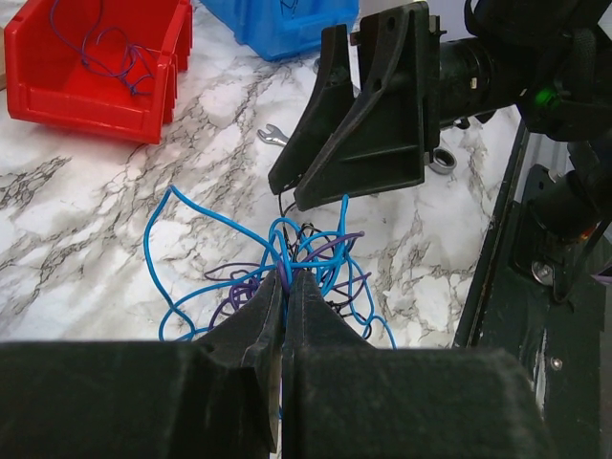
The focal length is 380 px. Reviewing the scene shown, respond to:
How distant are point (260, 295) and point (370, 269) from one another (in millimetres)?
250

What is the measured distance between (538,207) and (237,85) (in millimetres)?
384

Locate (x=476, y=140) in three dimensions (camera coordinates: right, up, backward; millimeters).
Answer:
(232, 130, -514)

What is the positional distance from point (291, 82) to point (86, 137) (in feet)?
0.81

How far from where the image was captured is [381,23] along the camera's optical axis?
209mm

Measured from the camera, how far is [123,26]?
0.41 metres

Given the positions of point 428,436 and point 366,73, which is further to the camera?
point 366,73

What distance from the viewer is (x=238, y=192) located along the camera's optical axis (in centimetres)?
35.9

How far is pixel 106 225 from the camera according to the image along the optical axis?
12.02 inches

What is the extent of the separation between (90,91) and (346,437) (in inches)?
17.27

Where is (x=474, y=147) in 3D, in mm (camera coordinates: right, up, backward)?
(225, 117, -503)

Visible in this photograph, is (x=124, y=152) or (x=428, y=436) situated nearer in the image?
(x=428, y=436)

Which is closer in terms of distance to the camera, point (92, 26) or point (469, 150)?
point (92, 26)

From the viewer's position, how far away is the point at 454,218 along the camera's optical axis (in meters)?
0.42

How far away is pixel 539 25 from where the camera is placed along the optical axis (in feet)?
0.73

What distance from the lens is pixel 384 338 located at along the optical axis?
0.32m

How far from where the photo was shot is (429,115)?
0.741 ft
